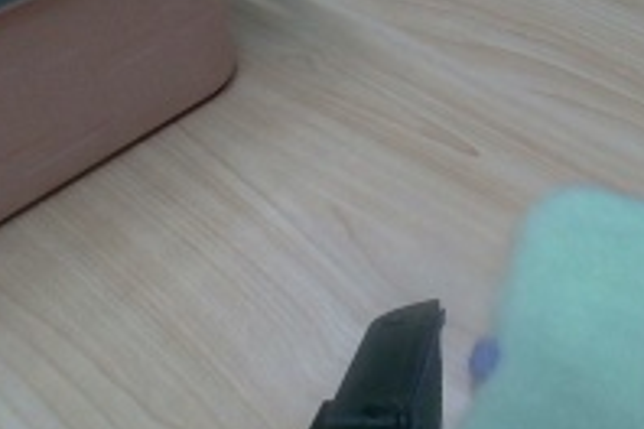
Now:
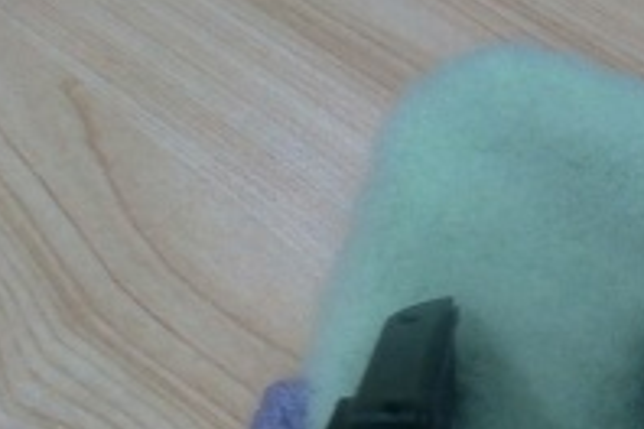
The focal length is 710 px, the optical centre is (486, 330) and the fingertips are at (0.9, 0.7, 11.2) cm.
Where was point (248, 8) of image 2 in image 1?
[425, 169]
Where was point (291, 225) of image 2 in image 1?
[464, 275]
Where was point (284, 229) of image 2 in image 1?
[461, 277]
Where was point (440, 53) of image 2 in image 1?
[534, 191]
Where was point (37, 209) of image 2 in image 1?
[328, 268]
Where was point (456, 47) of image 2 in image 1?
[542, 187]
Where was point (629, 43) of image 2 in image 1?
[632, 184]
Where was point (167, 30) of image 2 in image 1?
[382, 180]
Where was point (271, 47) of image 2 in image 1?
[441, 189]
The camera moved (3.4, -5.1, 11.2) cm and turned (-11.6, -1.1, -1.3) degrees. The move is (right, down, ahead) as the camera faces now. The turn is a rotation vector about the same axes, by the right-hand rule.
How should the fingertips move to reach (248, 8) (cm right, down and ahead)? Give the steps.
In image 1: (425, 169)
Lens distortion: small
Corrected for the turn = (425, 169) rotated by (11.6, 1.1, 1.3) degrees = (441, 7)
Shift in x = 441 − 248 = 193 px
Pixels from centre = 441 − 486 = -45 px
Depth = (focal length × move right − pixels from centre × move ahead) / shift = (710 × 3.4 − (-45) × 11.2) / 193 = (2414 − (-504)) / 193 = 2918 / 193 = 15.1 cm
Right of the camera = (x − centre x) × depth / focal length = (248 − 486) × 15.1 / 710 = -5.1 cm
Down from the camera = (y − centre y) × depth / focal length = (8 − 330) × 15.1 / 710 = -6.8 cm
Offset = (right, down, depth) − fingertips = (-5.1, -6.8, 15.1) − (0.9, 0.7, 11.2) = (-6.0, -7.5, 3.9) cm
Is that point where the fingertips would close? no
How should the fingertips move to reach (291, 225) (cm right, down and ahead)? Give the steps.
In image 1: (464, 275)
Lens distortion: small
Corrected for the turn = (464, 275) rotated by (11.6, 1.1, 1.3) degrees = (480, 126)
Shift in x = 480 − 291 = 189 px
Pixels from centre = 480 − 486 = -6 px
Depth = (focal length × move right − pixels from centre × move ahead) / shift = (710 × 3.4 − (-6) × 11.2) / 189 = (2414 − (-67.2)) / 189 = 2481.2 / 189 = 13.1 cm
Right of the camera = (x − centre x) × depth / focal length = (291 − 486) × 13.1 / 710 = -3.6 cm
Down from the camera = (y − centre y) × depth / focal length = (225 − 330) × 13.1 / 710 = -1.9 cm
Offset = (right, down, depth) − fingertips = (-3.6, -1.9, 13.1) − (0.9, 0.7, 11.2) = (-4.5, -2.6, 1.9) cm
Is that point where the fingertips would close? no
